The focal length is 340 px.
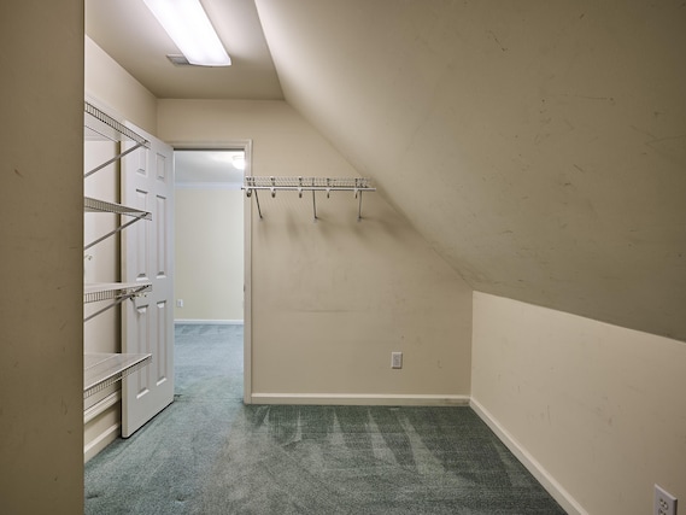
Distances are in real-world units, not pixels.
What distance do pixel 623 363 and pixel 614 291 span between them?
37 centimetres

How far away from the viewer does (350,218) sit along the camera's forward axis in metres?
2.57

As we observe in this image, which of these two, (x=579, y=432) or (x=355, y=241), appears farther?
(x=355, y=241)

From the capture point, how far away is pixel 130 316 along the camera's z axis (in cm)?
216

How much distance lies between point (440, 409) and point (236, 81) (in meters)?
2.73

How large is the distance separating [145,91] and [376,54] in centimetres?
203

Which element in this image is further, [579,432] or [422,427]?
[422,427]

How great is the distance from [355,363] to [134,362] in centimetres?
162

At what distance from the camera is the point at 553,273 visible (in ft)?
4.36

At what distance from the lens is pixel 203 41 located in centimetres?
178

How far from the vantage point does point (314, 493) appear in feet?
5.37

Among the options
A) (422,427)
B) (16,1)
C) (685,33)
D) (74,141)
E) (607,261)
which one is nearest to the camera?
(685,33)

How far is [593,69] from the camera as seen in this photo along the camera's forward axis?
615 mm

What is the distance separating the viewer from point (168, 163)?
2.52 m

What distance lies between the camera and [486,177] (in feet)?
3.76

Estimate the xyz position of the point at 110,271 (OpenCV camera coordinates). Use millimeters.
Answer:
(-1447, 90, 2091)

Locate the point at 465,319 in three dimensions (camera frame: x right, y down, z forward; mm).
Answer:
(934, 469, 2610)

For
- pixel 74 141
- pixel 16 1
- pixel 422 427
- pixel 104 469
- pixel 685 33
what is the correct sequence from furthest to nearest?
pixel 422 427, pixel 104 469, pixel 74 141, pixel 16 1, pixel 685 33

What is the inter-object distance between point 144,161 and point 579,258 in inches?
97.0

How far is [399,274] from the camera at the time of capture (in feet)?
8.50

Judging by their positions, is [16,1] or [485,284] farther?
[485,284]

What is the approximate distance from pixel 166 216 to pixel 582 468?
2.84 m

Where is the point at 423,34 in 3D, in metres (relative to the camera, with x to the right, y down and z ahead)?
(0.20, -0.56, 0.86)
